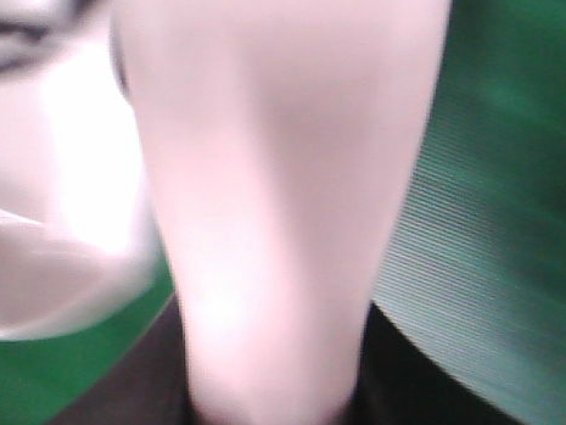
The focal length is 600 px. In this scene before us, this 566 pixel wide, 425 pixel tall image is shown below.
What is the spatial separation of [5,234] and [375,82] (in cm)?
15.6

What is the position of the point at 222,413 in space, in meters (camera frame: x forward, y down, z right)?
(0.071, 0.023, -0.007)

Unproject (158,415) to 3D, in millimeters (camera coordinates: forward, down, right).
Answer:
(70, 23, -14)

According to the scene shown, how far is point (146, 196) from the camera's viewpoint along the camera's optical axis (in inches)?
7.78

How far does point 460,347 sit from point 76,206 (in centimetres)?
12.0

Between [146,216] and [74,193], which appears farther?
[146,216]

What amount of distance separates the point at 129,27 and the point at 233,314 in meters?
0.047

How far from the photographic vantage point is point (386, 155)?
0.086 metres

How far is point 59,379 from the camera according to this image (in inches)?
7.63

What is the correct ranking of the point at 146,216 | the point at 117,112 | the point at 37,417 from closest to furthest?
the point at 117,112 < the point at 146,216 < the point at 37,417

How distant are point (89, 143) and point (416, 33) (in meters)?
0.097

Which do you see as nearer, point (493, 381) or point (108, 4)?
point (108, 4)

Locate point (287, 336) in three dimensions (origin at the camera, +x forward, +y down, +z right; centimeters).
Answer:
(9.2, 1.9, 0.1)

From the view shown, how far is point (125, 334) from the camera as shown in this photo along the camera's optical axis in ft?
0.609

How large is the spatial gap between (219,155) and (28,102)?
3.64 inches

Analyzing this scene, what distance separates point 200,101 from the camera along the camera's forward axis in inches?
3.11

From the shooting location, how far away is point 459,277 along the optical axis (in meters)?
0.177

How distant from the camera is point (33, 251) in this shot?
19.1 centimetres

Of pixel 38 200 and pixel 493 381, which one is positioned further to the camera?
pixel 493 381

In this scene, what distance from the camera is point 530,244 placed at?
0.171 metres

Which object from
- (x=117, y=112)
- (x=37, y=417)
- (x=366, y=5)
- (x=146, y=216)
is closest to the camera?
(x=366, y=5)

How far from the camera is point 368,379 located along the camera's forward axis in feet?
0.254

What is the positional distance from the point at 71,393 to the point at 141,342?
0.482ft
